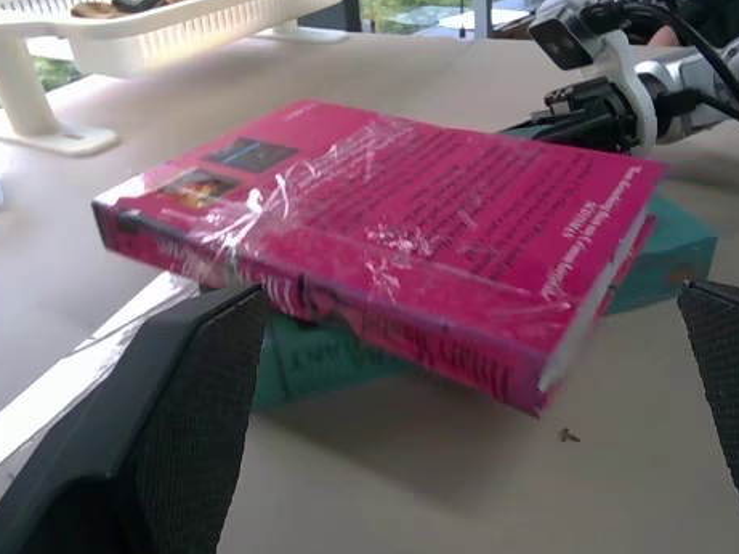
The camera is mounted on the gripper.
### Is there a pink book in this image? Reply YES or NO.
YES

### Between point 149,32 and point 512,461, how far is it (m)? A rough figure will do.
Approximately 0.48 m.

